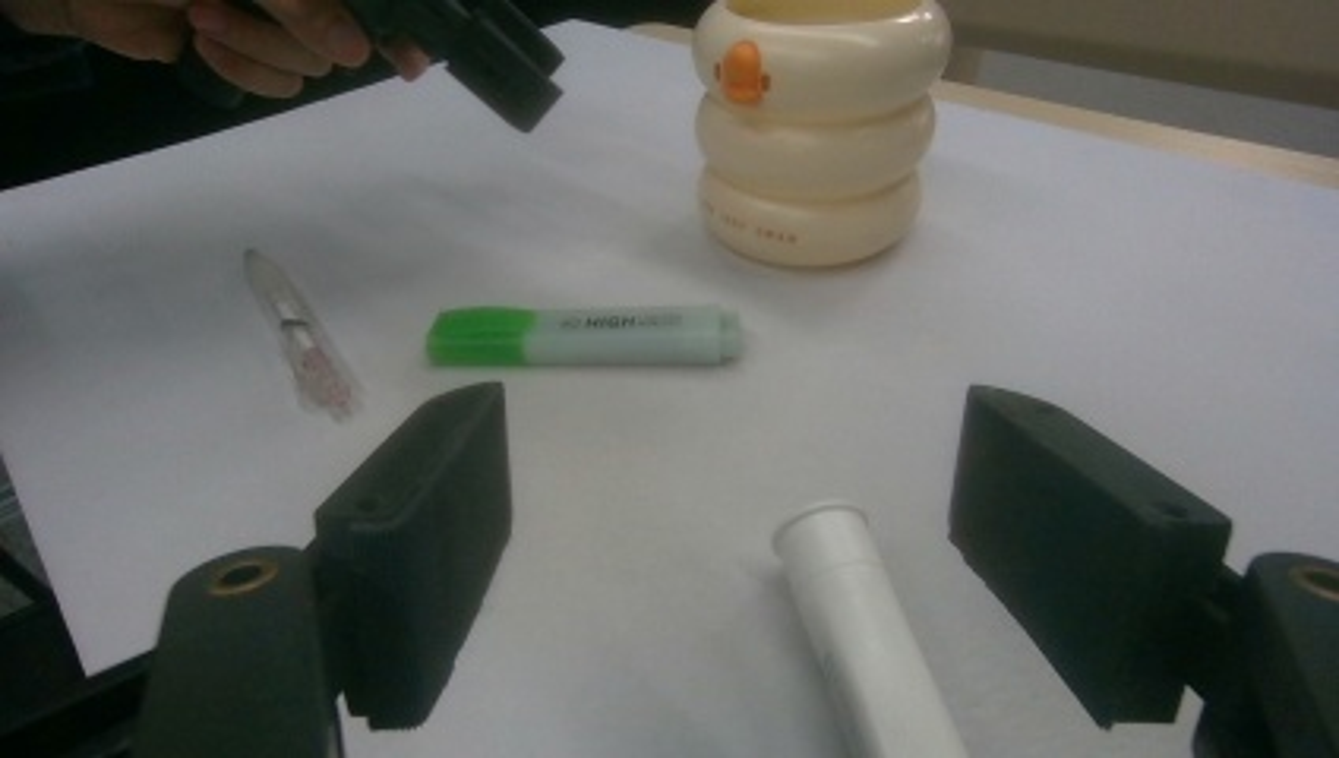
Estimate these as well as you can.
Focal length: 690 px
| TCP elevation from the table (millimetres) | 92 |
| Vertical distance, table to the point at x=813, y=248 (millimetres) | 16 |
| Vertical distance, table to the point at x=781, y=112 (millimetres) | 73 |
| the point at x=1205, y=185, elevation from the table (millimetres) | 0 |
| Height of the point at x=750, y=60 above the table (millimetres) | 91 |
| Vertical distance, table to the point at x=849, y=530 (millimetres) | 26 |
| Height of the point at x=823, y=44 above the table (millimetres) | 96 |
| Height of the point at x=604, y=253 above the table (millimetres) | 0 |
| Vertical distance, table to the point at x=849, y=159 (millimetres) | 54 |
